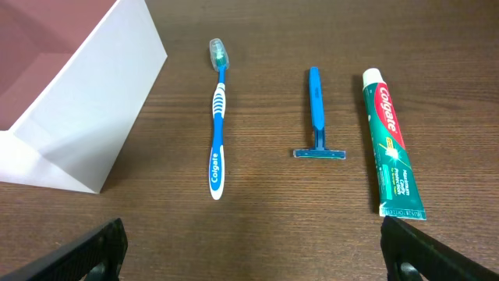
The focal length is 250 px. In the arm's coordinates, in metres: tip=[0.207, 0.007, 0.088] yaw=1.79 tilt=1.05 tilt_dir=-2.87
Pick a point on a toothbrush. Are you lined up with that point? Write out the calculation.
Toothbrush: at (217, 117)
Where the gripper would land if it went straight down: (259, 272)
Gap right in the picture ~ -0.038 m
Gap up in the picture ~ 0.132 m
Picture right, in the arm's axes = (cos(yaw), sin(yaw)) = (cos(1.79), sin(1.79)) = (-0.217, 0.976)
Picture up, in the arm's axes = (-sin(yaw), cos(yaw)) = (-0.976, -0.217)
Move = gap right * picture right + gap up * picture up = -0.038 * (-0.217, 0.976) + 0.132 * (-0.976, -0.217) = (-0.121, -0.066) m
Goal = tip + move = (0.207, 0.007) + (-0.121, -0.066) = (0.086, -0.059) m
Length of the move = sqrt((-0.121)**2 + (-0.066)**2) = 0.138 m
Lined up (within 0.02 m)? 0.138 >= 0.02, so no
